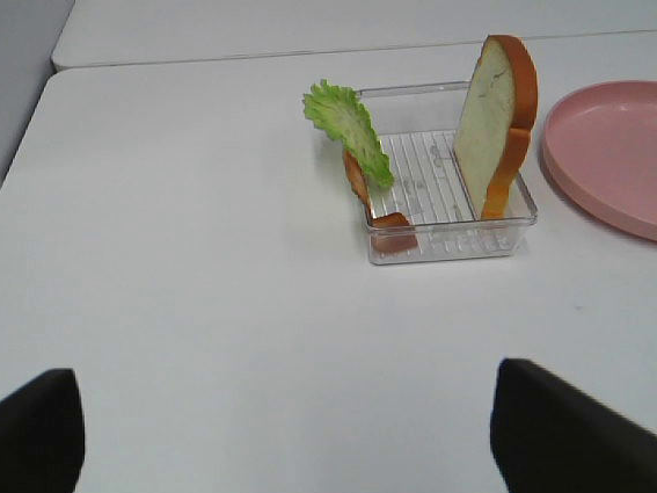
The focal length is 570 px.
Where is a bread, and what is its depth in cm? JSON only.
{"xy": [498, 115], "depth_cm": 44.9}
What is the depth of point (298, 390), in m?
0.408
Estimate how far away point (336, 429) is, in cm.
38.9
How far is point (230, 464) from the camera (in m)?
0.376
